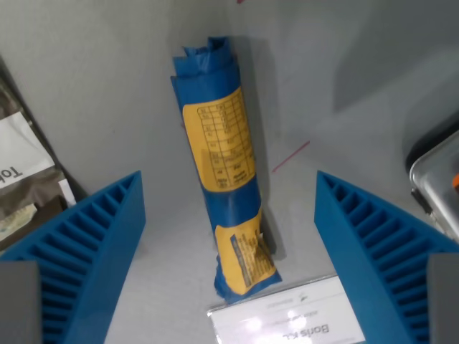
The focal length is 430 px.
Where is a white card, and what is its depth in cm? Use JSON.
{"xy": [287, 322], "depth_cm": 30.6}
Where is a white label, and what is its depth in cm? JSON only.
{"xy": [20, 149], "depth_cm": 25.3}
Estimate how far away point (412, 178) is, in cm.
25.1
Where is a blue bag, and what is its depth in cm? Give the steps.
Position in the image: (223, 158)
Opposite edges: (198, 174), (254, 162)
Apparent size = sqrt((254 - 198)**2 + (174 - 162)**2) = 57 px
True size ~ 3.2 cm
Distance from the camera = focal length * true size / apparent size = 430 * 3.2 / 57 = 24.1 cm
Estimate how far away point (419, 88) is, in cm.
24.5
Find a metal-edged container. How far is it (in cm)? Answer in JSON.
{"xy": [437, 187], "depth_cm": 24.6}
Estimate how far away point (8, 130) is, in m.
0.25
